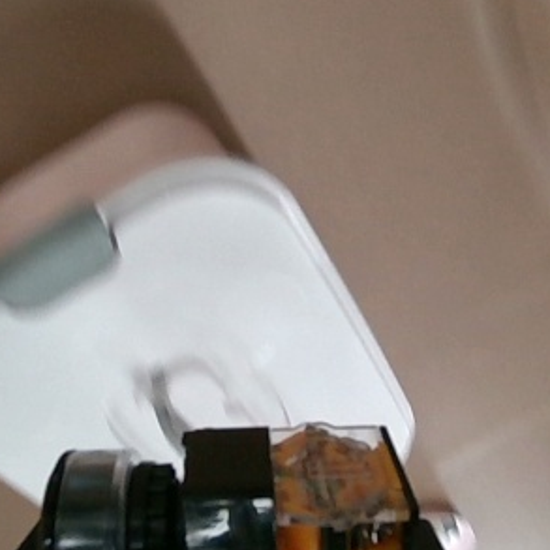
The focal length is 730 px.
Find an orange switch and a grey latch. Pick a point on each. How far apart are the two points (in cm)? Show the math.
Orange switch: at (297, 541), depth ≈ 12.6 cm
Grey latch: at (49, 252), depth ≈ 35.2 cm
Gap in the image plane ≈ 13.1 cm
Depth gap = 35.2 - 12.6 = 22.6 cm
Total distance = √(gap in the image plane² + depth gap²) = √(13.1² + 22.6²) = 26.1 cm
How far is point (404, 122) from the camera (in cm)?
55.6
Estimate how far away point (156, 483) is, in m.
0.133
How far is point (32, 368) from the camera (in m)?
0.390
